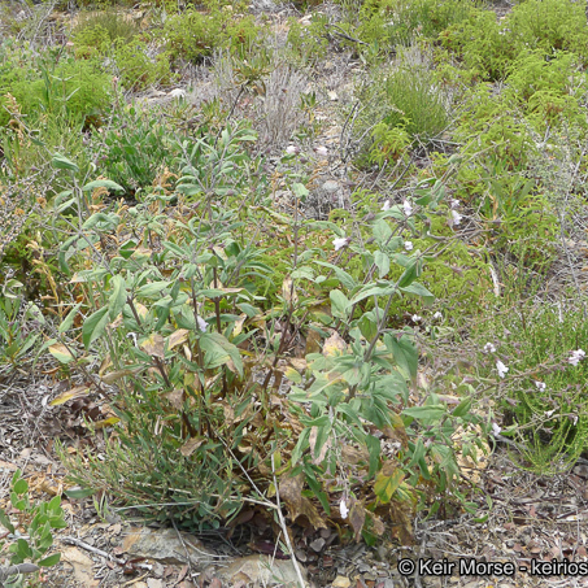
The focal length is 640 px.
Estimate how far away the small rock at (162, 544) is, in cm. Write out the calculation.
Opposite edges: (122, 542), (213, 556)
Physical span ≈ 29.1 cm
Apparent span = √((213 − 122)² + (556 − 542)²) = 92 px
Depth = focal length × physical span / apparent span = 640 × 29.1 / 92 = 202.4 cm
